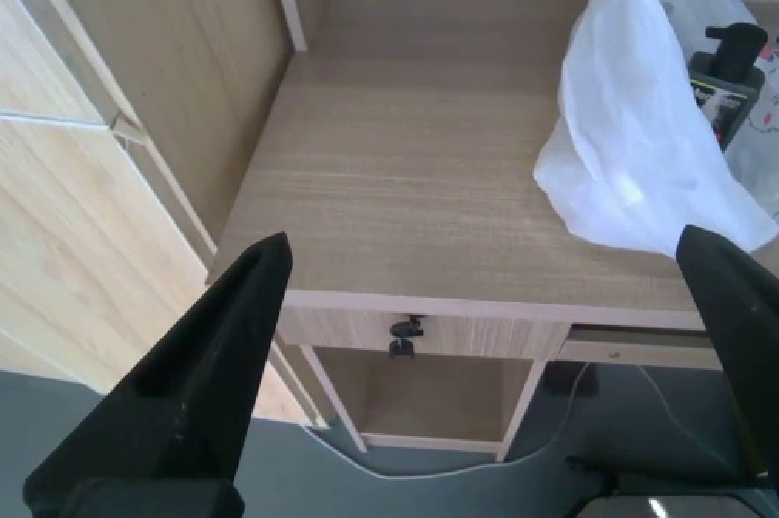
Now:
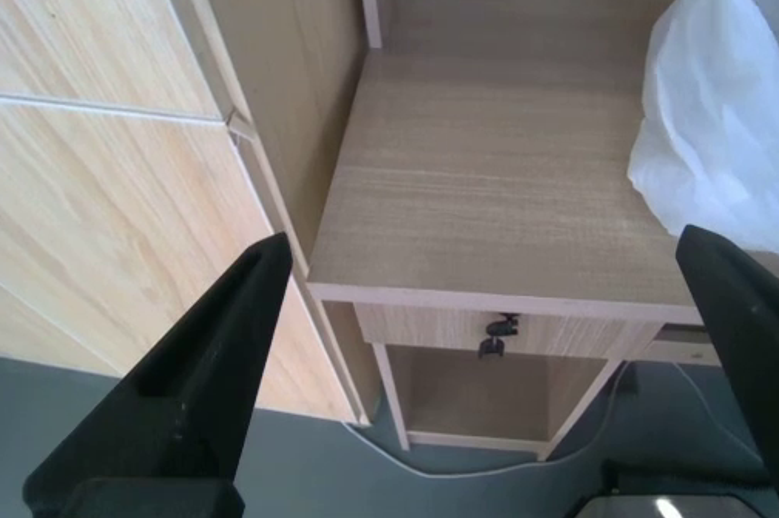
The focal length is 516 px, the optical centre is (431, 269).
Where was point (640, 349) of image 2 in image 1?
[556, 349]
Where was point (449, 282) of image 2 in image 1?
[347, 284]
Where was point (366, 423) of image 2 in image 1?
[324, 425]
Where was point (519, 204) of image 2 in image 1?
[425, 205]
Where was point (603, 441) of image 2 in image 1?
[561, 441]
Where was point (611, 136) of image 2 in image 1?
[526, 137]
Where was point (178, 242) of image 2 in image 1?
[95, 246]
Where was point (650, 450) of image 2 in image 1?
[607, 450]
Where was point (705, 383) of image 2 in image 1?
[665, 382]
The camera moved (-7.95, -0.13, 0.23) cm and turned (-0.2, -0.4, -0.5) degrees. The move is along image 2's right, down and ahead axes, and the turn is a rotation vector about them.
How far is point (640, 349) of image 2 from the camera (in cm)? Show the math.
Same point in image 1: (556, 349)
Lens distortion: small
With the camera's turn undone = (556, 349) rotated by (0.2, 0.4, 0.5) degrees = (559, 348)
Disparity in x = 559 - 640 = -81 px
Pixels from centre = 559 - 431 = 128 px
Depth = (focal length * move right - pixels from centre * move ahead) / disparity = (516 * (-7.95) - 128 * 0.23) / (-81) = (-4102.2 - 29.44) / (-81) = -4131.64 / (-81) = 51.0 cm
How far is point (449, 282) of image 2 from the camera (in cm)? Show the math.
Same point in image 1: (347, 284)
Lens distortion: small
With the camera's turn undone = (347, 284) rotated by (0.2, 0.4, 0.5) degrees = (351, 281)
Disparity in x = 351 - 449 = -98 px
Pixels from centre = 351 - 431 = -80 px
Depth = (focal length * move right - pixels from centre * move ahead) / disparity = (516 * (-7.95) - (-80) * 0.23) / (-98) = (-4102.2 - (-18.4)) / (-98) = -4083.8 / (-98) = 41.7 cm
